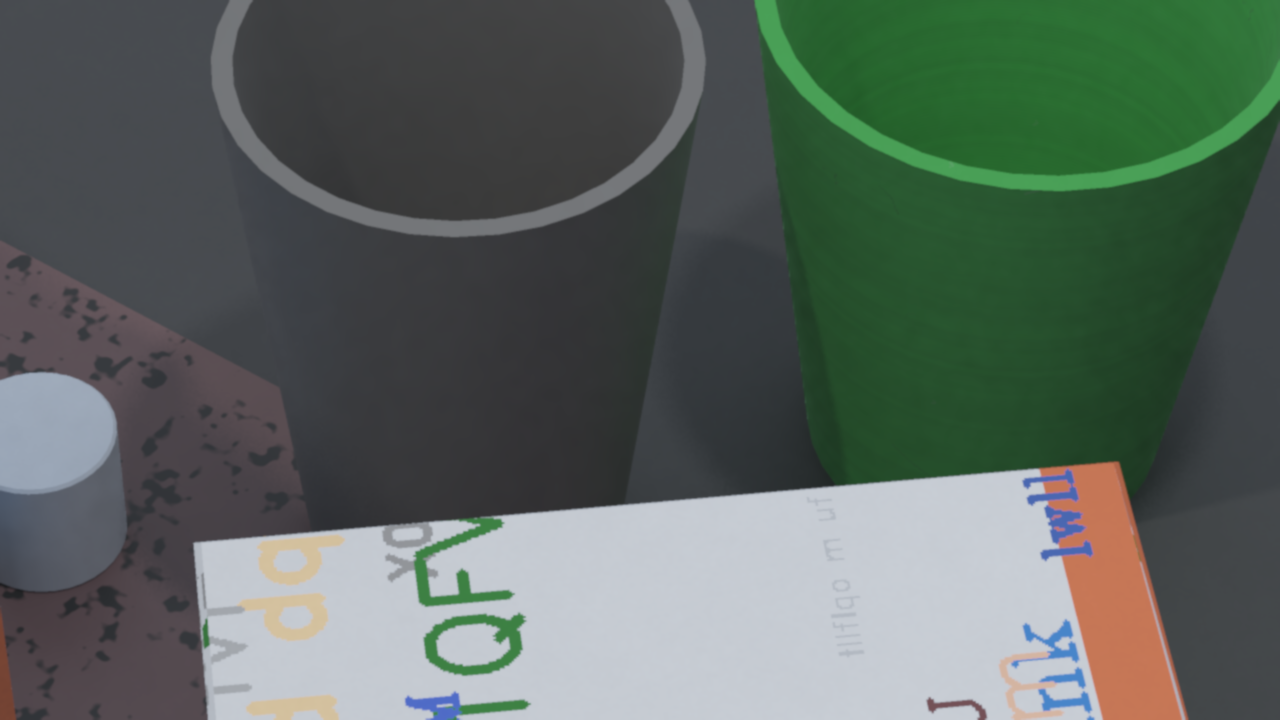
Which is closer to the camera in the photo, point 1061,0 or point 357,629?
point 357,629

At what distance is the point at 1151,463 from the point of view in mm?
705

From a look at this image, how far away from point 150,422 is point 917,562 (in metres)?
0.267

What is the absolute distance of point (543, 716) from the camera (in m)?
0.450

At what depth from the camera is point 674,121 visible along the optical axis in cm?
61.6

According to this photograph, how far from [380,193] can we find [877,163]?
3.50 inches

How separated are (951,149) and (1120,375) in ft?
0.209

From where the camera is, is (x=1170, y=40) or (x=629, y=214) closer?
(x=629, y=214)

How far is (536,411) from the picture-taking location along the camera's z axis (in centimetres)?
63.7

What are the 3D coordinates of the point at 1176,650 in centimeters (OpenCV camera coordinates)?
(8.3, 4.5, 68.3)

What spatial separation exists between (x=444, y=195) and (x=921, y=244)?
84 mm

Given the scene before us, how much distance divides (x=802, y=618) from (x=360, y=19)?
0.712 feet

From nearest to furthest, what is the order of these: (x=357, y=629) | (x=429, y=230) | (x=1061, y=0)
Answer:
(x=357, y=629) → (x=429, y=230) → (x=1061, y=0)

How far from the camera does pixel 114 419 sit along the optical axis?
67.7cm

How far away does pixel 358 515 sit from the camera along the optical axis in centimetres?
66.3

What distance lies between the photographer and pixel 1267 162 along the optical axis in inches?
29.73

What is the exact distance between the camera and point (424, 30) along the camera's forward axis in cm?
65.9

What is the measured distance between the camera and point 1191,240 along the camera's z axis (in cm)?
64.1

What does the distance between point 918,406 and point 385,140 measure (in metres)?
0.090

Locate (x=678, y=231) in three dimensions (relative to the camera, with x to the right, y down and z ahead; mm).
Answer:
(6, -22, 741)

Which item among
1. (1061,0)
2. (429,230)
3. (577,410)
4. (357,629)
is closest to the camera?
(357,629)

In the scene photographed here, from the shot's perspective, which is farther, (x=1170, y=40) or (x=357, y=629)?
(x=1170, y=40)

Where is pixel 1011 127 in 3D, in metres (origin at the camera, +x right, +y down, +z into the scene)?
(0.059, -0.037, 0.708)
